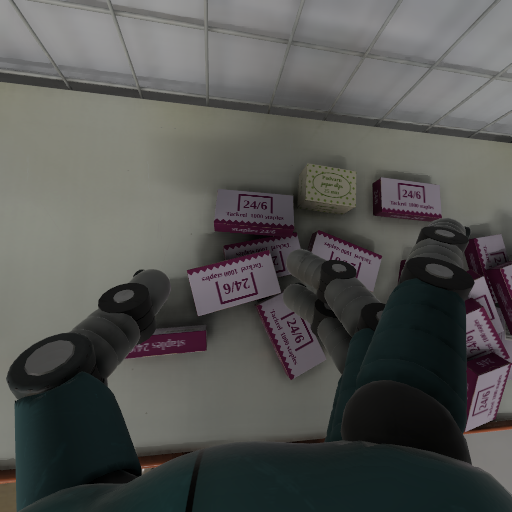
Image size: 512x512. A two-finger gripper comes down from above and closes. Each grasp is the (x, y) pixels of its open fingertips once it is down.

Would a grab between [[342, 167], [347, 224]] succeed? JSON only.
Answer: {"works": true}

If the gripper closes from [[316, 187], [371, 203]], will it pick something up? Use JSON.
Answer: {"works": false, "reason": "finger_hits_object"}

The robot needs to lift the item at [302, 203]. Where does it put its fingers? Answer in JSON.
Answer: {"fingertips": [[322, 222], [323, 164]]}

